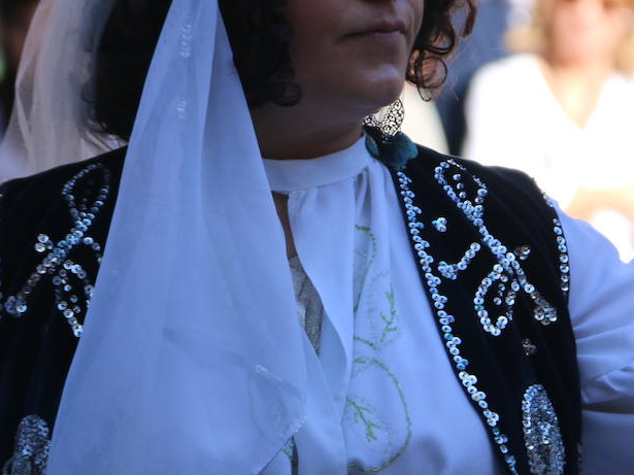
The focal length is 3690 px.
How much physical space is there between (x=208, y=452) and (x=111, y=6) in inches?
39.7

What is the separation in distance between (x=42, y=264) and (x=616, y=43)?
26.3 ft

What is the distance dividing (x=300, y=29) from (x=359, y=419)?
525 millimetres

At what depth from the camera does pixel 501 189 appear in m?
4.83

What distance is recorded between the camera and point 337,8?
4.46 metres

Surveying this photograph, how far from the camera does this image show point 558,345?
179 inches

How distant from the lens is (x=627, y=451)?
461 cm

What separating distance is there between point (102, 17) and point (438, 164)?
50 cm

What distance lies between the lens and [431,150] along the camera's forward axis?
4.93 meters

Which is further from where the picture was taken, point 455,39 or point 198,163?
point 455,39

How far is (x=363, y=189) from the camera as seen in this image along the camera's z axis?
15.7 ft

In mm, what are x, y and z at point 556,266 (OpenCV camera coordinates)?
(301, 36, 4649)

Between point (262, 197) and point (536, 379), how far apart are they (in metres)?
0.41

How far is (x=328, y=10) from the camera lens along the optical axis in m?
4.47

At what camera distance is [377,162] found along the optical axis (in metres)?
4.86

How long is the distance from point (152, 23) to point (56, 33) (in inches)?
9.4

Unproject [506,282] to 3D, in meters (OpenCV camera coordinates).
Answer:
(0.23, 0.06, 4.57)

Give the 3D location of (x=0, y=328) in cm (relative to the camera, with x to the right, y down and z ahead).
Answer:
(-37, 11, 437)

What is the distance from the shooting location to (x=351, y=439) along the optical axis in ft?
13.9
